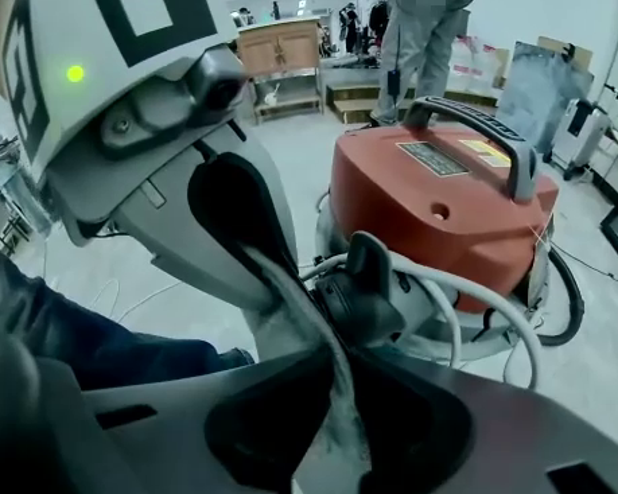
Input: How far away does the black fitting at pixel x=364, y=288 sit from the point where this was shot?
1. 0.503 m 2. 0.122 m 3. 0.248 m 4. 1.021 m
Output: 2
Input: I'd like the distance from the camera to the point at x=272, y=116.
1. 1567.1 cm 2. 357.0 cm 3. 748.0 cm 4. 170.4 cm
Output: 4
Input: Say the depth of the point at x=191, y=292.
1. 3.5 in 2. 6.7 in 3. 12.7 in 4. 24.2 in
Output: 4
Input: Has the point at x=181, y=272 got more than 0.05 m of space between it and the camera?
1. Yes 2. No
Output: 1
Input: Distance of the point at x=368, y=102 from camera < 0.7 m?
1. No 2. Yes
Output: 1
